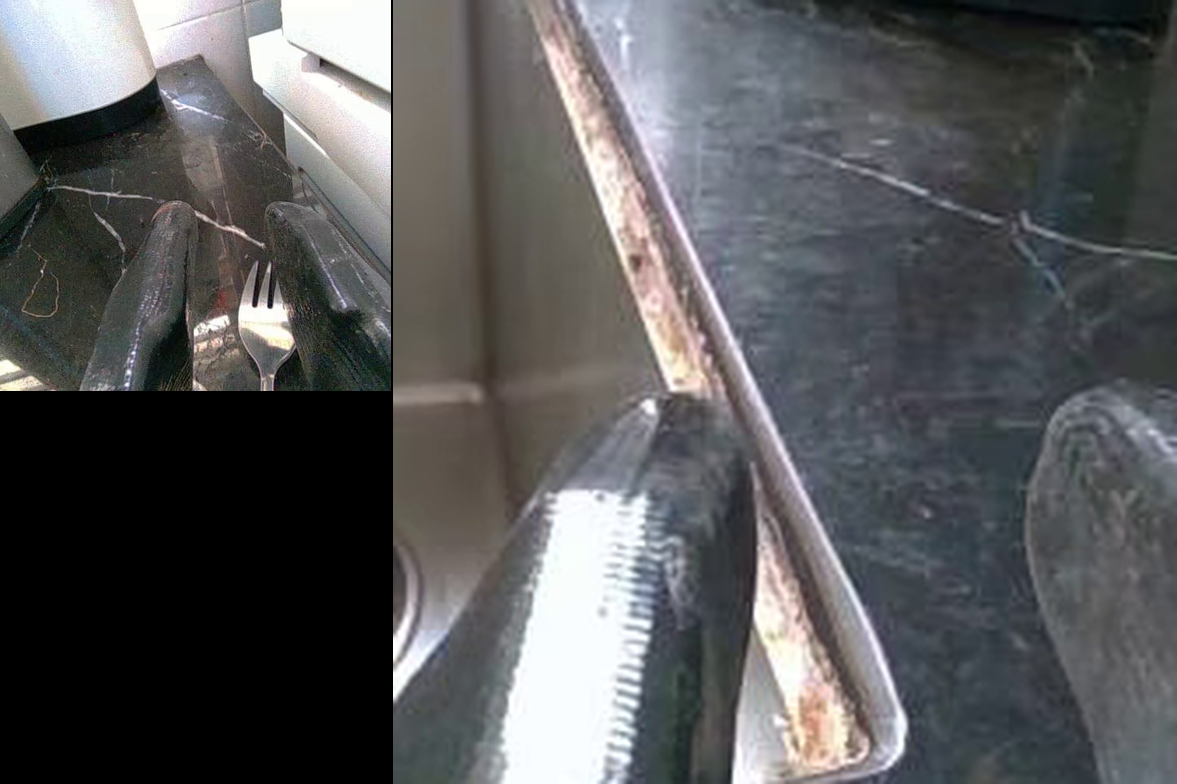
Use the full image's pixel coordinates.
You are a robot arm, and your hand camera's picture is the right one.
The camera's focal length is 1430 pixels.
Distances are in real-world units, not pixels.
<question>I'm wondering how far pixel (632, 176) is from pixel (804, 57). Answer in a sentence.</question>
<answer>From pixel (804, 57) to pixel (632, 176) it is 66 mm.</answer>
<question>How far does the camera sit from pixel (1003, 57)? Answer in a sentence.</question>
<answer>From the look of it, pixel (1003, 57) is 285 mm from the camera.</answer>
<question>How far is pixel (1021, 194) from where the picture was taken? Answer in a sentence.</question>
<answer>Pixel (1021, 194) lies at roughly 225 mm from the camera.</answer>
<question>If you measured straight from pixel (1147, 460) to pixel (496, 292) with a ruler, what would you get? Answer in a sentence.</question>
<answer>Going straight from pixel (1147, 460) to pixel (496, 292) covers 429 mm.</answer>
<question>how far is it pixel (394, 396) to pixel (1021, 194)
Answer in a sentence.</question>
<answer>Taking depth into account, pixel (394, 396) and pixel (1021, 194) are 384 mm apart.</answer>
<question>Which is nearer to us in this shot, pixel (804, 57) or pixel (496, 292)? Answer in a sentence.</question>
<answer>Out of pixel (804, 57) and pixel (496, 292), closest to the camera is pixel (804, 57).</answer>
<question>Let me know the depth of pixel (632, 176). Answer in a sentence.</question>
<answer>Pixel (632, 176) has a depth from the camera of 227 mm.</answer>
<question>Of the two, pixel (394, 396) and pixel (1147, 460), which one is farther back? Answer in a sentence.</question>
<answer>Looking at pixel (394, 396) and pixel (1147, 460), the one further back is pixel (394, 396).</answer>
